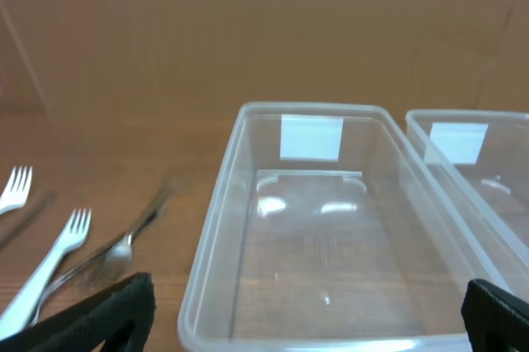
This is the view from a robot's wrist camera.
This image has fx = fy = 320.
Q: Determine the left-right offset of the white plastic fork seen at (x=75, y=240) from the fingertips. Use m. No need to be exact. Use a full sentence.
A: The lateral move that lines the hand up with the white plastic fork seen at (x=75, y=240) is 0.24 m to the left.
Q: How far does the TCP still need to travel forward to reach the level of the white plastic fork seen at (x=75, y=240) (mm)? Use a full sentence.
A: Looking down the gripper's axis, the fingertips are behind the white plastic fork seen at (x=75, y=240) by 189 mm.
